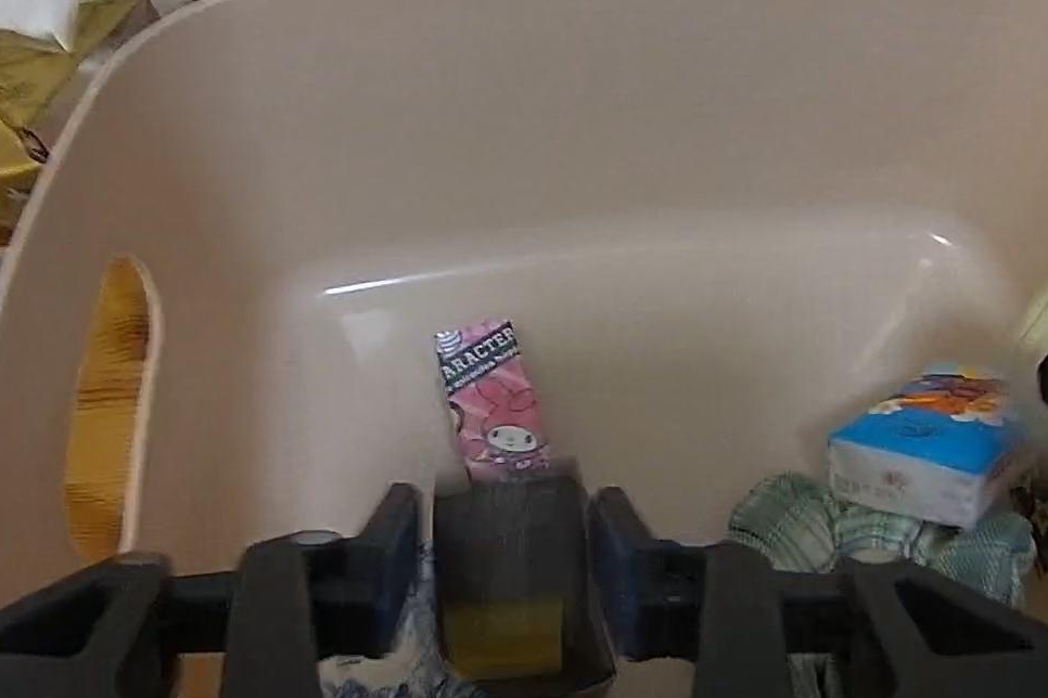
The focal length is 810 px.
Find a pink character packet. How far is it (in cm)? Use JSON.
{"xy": [495, 399], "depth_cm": 22.9}
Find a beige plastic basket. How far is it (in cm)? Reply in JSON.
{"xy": [615, 35], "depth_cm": 22.4}
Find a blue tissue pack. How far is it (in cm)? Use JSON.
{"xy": [929, 457], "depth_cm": 18.0}
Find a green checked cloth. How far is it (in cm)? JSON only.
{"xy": [832, 533], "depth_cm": 19.6}
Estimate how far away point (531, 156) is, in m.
0.255
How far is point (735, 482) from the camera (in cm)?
23.9
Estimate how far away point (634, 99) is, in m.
0.242
